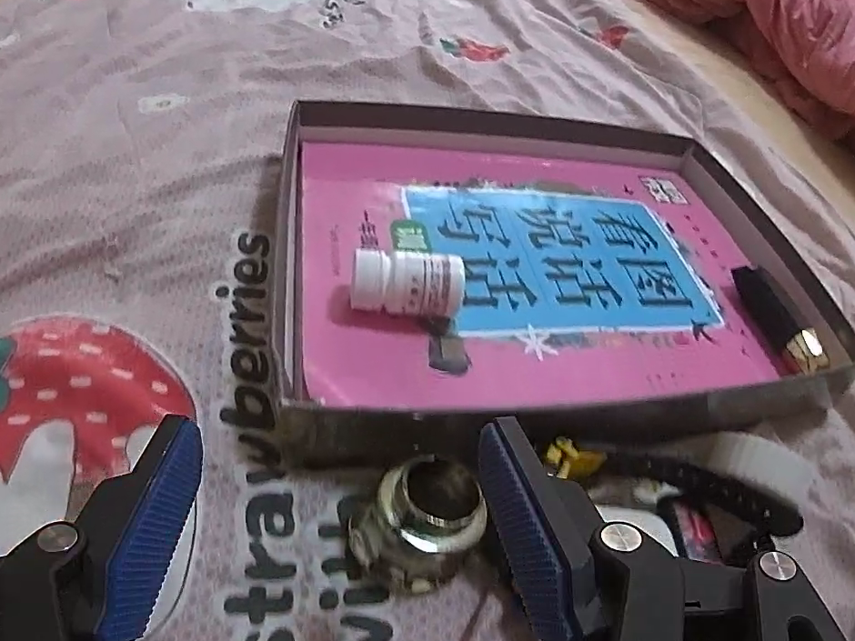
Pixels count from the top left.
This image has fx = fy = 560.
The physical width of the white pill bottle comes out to 27 mm.
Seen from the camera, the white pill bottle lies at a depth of 232 mm.
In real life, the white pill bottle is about 47 mm long.
